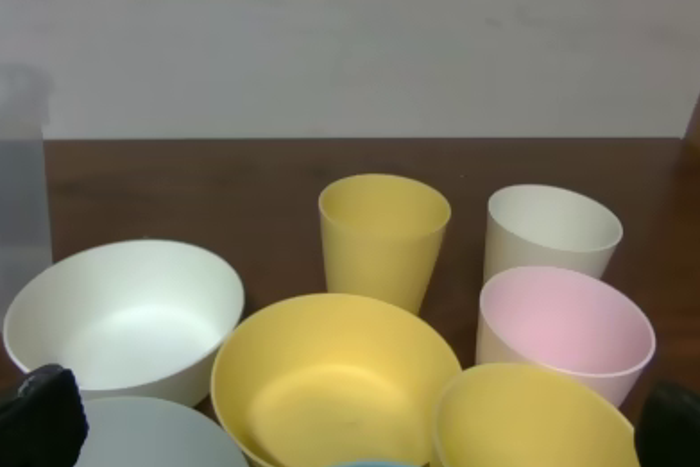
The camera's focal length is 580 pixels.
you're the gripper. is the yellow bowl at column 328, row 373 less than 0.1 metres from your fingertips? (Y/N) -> N
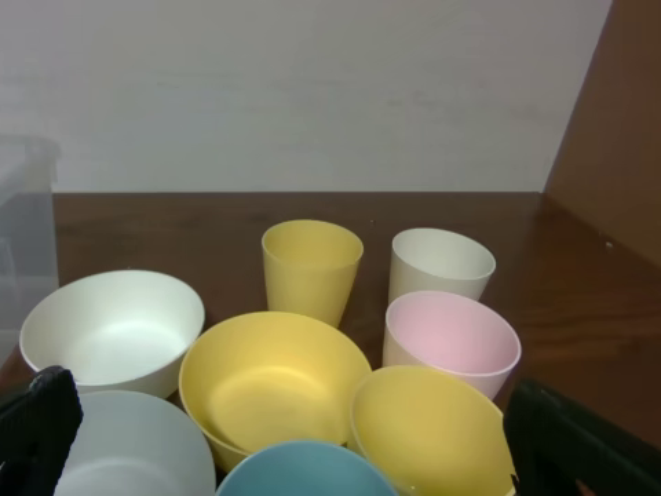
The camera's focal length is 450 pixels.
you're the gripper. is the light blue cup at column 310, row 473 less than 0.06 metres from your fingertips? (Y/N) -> N
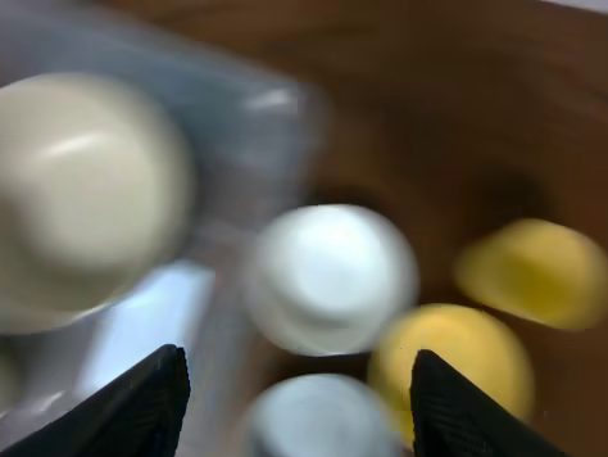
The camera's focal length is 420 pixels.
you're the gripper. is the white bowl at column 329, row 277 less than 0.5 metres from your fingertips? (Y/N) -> Y
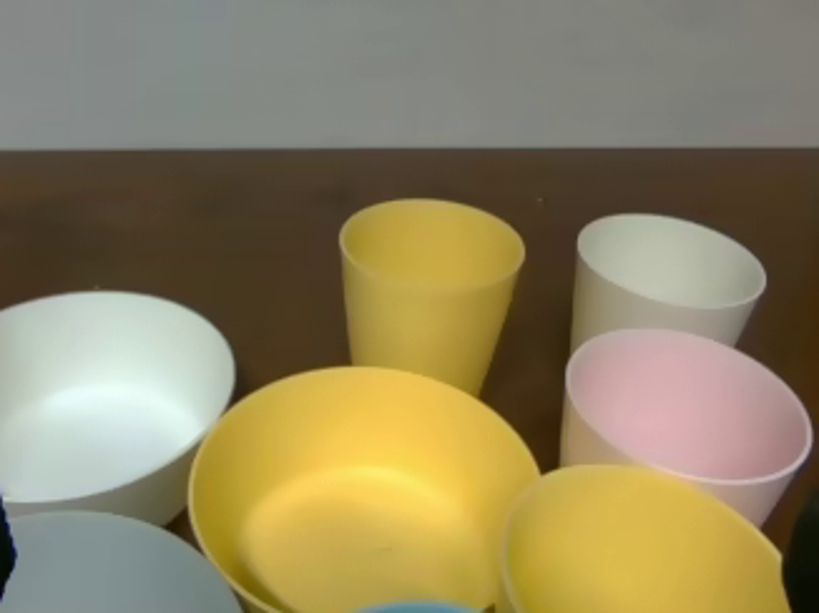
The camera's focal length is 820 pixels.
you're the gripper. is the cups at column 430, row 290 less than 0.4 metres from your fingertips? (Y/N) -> Y
